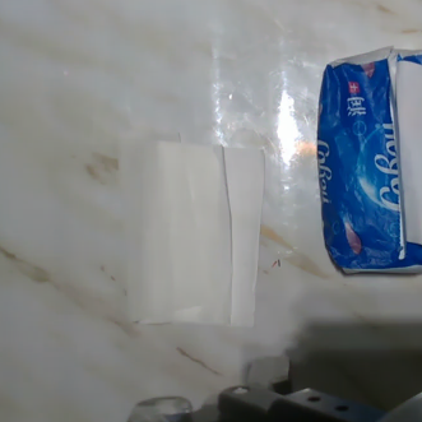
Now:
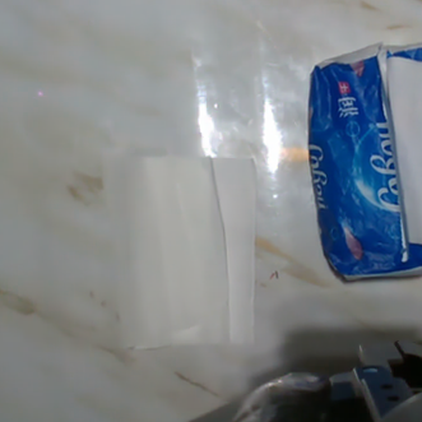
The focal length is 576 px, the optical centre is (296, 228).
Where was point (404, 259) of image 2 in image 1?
[401, 257]
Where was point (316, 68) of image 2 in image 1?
[328, 67]
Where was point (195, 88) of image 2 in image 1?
[212, 79]
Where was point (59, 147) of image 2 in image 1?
[80, 127]
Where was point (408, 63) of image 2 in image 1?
[417, 67]
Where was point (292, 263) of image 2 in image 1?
[294, 253]
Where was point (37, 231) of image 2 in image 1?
[54, 205]
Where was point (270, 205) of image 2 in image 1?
[277, 196]
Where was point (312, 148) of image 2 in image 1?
[320, 144]
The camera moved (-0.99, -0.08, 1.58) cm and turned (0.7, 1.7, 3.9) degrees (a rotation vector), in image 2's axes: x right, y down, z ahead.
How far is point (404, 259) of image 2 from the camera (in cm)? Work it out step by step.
In image 1: (401, 257)
Lens distortion: small
Corrected for the turn = (401, 257) rotated by (-0.7, -1.7, -3.9) degrees = (385, 257)
Parallax in x = 385 − 404 = -19 px
Pixels from centre = 385 − 296 = 89 px
Depth = (focal length × move right − pixels from centre × move ahead) / parallax = (576 × (-0.99) − 89 × 1.58) / (-19) = (-570.24 − 140.62) / (-19) = -710.86 / (-19) = 37.4 cm
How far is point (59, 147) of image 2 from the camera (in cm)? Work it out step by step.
In image 1: (80, 127)
Lens distortion: small
Corrected for the turn = (80, 127) rotated by (-0.7, -1.7, -3.9) degrees = (55, 149)
Parallax in x = 55 − 59 = -4 px, too small to triangulate
Depth by eye ≈ 40.5 cm
